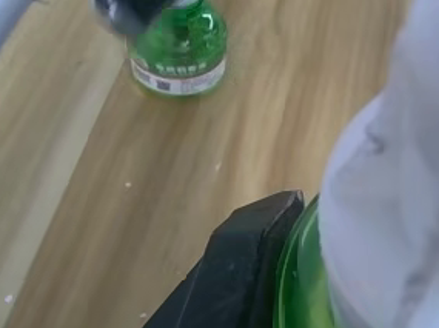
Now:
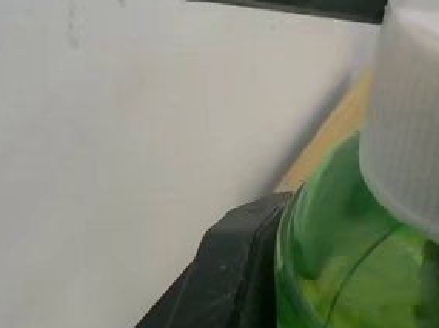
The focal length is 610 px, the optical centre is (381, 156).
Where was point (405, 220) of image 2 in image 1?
moved
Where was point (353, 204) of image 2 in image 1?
moved
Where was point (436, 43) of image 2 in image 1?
moved
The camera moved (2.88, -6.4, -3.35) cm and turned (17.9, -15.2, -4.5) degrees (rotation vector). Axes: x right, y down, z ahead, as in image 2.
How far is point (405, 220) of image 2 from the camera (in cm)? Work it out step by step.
Match in image 1: it moved, so can't triangulate
Estimated depth ≈ 6.0 cm
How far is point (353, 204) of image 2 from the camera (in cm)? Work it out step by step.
Match in image 1: it moved, so can't triangulate
Estimated depth ≈ 6.5 cm
